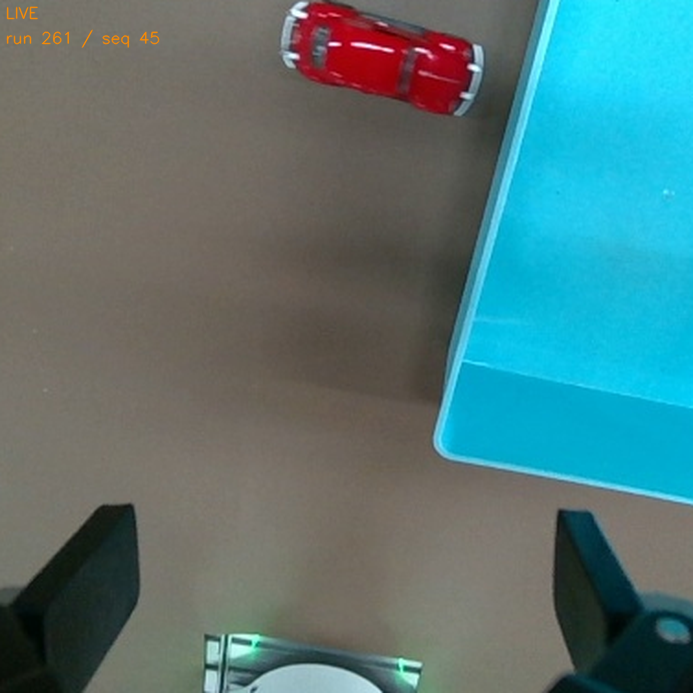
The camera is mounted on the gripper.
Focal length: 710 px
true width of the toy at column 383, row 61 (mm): 42
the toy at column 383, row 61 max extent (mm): 119
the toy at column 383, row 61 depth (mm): 401
